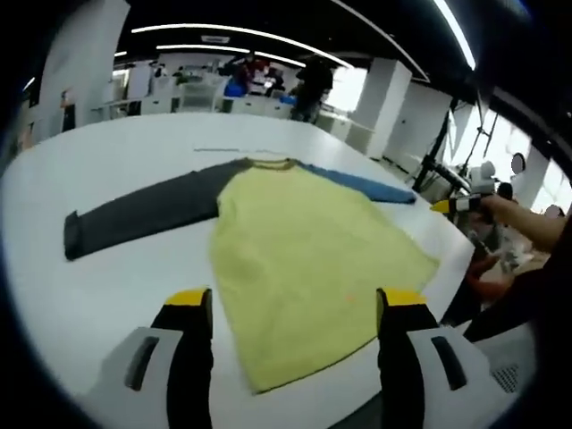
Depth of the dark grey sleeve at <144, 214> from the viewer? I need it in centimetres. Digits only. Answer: 21.3
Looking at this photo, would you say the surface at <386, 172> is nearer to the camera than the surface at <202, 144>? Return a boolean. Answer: False
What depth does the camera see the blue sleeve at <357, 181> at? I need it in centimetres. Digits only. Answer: 51.4
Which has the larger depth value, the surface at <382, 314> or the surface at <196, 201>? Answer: surface at <196, 201>
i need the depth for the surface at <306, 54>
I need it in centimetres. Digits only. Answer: 449.9
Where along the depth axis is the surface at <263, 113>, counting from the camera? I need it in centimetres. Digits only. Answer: 221.5
